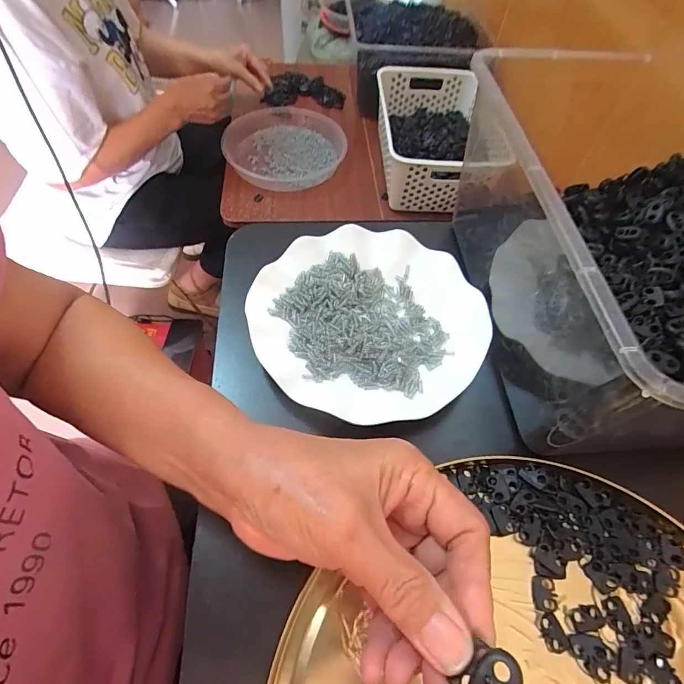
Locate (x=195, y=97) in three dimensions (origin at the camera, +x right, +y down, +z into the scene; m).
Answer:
(-0.267, -0.446, 0.738)

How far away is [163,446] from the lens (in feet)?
0.728

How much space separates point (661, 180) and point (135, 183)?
0.855 meters

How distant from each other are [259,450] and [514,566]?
0.181 meters

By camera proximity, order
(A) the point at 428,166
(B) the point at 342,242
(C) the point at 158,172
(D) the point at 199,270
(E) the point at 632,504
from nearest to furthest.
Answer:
(E) the point at 632,504 → (B) the point at 342,242 → (A) the point at 428,166 → (C) the point at 158,172 → (D) the point at 199,270

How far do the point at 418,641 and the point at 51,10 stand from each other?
0.876 meters

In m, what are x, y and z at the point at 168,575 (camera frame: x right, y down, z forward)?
(-0.140, 0.189, 0.327)

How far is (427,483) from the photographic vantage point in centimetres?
17.8

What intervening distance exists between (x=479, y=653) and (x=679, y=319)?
277mm

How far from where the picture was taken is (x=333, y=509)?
161 millimetres

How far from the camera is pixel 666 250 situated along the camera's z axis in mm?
353

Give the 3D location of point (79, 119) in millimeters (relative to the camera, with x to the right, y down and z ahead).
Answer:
(-423, -359, 652)

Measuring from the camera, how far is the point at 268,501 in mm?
168

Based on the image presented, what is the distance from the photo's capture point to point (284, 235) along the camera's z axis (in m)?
0.396

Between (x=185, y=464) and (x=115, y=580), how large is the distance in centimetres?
12.1

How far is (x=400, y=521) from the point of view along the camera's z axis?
184 mm

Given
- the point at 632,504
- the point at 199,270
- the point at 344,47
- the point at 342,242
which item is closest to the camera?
the point at 632,504

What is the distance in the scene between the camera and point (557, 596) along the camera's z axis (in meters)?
0.239

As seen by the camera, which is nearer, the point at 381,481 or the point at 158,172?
the point at 381,481

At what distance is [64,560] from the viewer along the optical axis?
0.212 meters

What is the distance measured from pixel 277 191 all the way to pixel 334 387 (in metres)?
0.564

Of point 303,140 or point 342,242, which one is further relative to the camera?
point 303,140

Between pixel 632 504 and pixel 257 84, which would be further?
pixel 257 84
